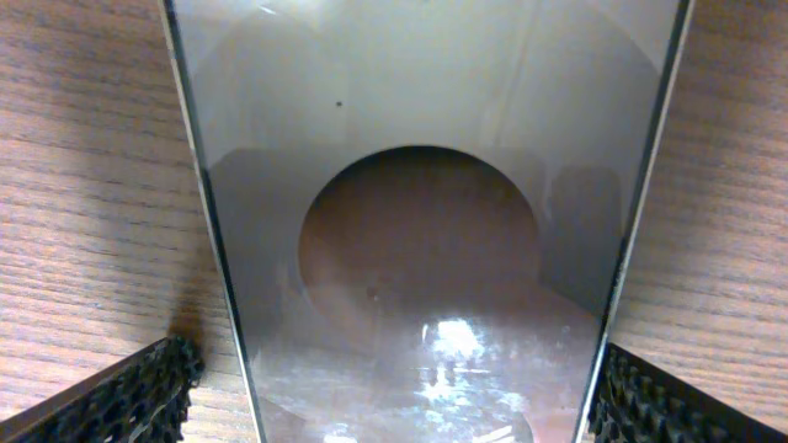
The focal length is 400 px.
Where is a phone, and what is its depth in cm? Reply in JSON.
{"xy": [425, 131], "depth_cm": 6.8}
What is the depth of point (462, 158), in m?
0.070
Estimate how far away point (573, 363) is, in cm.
8.8
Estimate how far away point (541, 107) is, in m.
0.067
